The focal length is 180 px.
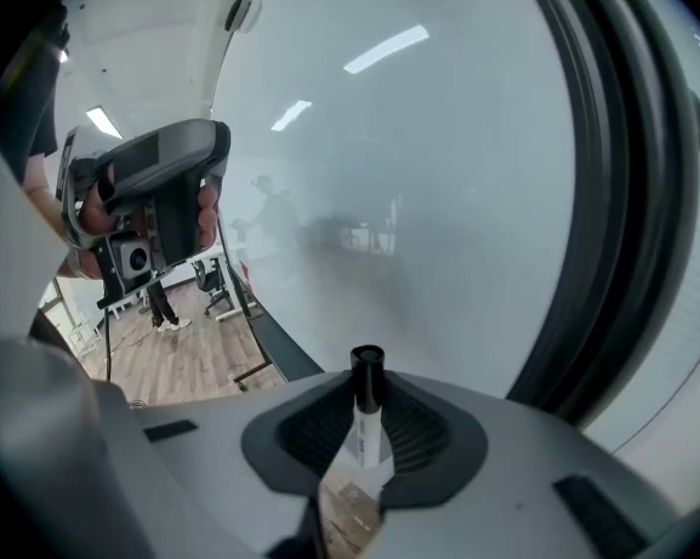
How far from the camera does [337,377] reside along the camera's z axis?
0.095m

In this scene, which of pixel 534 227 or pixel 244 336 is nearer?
pixel 534 227

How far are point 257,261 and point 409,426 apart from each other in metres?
0.377

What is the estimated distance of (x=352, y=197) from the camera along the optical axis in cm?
11.9

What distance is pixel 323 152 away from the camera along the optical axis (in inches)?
5.00

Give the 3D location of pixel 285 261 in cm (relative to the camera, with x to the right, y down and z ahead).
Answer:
(-8.7, -2.4, 24.1)

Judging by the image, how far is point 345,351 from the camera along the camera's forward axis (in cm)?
19.0

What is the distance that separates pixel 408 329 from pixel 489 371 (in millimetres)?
57

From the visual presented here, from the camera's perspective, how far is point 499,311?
0.070 meters

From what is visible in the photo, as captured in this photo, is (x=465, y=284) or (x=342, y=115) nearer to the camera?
(x=465, y=284)

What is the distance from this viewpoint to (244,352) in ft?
5.611

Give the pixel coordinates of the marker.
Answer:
(363, 431)

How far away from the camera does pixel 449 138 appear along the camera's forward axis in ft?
0.207

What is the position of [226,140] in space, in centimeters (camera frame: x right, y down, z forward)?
(-6.9, -7.5, 7.7)

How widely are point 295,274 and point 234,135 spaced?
0.382 m

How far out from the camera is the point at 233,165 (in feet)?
1.213

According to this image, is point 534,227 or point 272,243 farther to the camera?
point 272,243

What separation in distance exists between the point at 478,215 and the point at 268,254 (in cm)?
29.4
